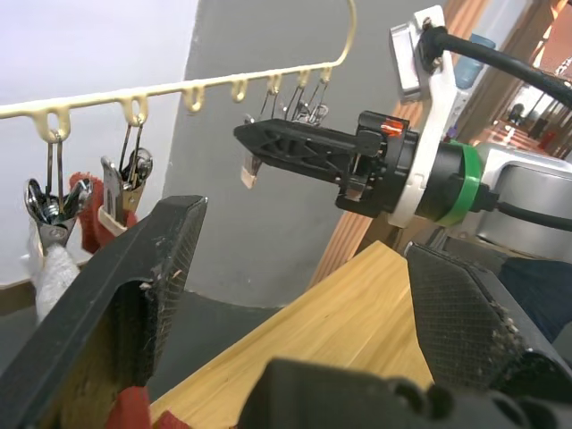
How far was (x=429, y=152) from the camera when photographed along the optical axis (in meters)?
0.186

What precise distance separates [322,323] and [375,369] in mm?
78

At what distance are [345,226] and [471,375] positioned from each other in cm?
59.4

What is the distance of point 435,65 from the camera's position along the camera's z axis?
0.177 m

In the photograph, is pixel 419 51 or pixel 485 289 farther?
pixel 419 51

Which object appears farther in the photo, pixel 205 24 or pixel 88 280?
pixel 205 24

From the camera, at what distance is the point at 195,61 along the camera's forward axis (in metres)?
0.805

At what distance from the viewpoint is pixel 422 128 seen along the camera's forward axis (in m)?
0.189

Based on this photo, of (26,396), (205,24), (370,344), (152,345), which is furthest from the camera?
(205,24)

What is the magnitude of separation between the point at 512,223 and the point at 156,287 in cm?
19.7

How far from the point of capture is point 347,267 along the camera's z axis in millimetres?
512

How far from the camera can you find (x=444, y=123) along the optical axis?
0.604 ft

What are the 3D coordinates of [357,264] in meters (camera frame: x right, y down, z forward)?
(0.107, 0.074, 0.520)

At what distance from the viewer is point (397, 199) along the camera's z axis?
0.645 ft

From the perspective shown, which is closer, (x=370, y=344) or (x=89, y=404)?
(x=89, y=404)

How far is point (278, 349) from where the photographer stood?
0.379 metres

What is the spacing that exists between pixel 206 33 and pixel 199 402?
29.29 inches

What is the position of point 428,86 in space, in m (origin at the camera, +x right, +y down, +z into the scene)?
(0.075, -0.067, 0.183)

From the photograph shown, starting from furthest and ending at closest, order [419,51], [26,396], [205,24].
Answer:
[205,24]
[419,51]
[26,396]

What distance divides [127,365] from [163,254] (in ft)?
0.074

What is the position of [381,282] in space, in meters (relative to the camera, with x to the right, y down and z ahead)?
(0.133, 0.095, 0.487)

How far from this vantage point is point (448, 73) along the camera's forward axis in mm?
179
